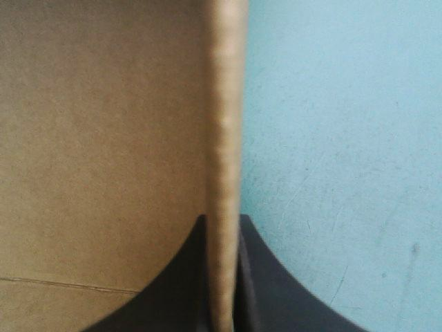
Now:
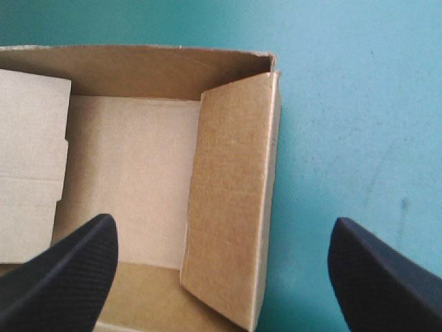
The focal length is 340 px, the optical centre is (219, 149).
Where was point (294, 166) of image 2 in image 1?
[313, 194]
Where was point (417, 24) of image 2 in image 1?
[438, 88]
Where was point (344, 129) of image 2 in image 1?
[365, 168]
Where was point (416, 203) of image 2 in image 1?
[425, 250]
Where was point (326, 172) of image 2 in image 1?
[343, 205]
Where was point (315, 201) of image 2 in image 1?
[329, 232]
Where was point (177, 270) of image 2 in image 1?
hidden
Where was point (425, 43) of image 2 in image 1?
out of view
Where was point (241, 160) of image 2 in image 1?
moved
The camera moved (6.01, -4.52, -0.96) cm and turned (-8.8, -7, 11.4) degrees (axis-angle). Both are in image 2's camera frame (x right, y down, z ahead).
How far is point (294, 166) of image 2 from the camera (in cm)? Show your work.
Same point in image 1: (313, 194)
Lens distortion: small
Without the rotation = (313, 194) rotated by (8.8, 7, -11.4) degrees = (361, 118)
Disparity in x = 361 - 294 = 67 px
Pixels from centre = 361 - 219 = 142 px
Depth = (focal length * move right - pixels from centre * move ahead) / disparity = (340 * 6.01 - 142 * (-0.96)) / 67 = (2043.4 - (-136.32)) / 67 = 2179.72 / 67 = 32.5 cm
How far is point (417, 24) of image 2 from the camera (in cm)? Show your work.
Same point in image 1: (438, 88)
Lens distortion: small
Without the rotation = (438, 88) rotated by (8.8, 7, -11.4) degrees = (491, -30)
Disparity in x = 491 - 417 = 74 px
Pixels from centre = 491 - 219 = 272 px
Depth = (focal length * move right - pixels from centre * move ahead) / disparity = (340 * 6.01 - 272 * (-0.96)) / 74 = (2043.4 - (-261.12)) / 74 = 2304.52 / 74 = 31.1 cm
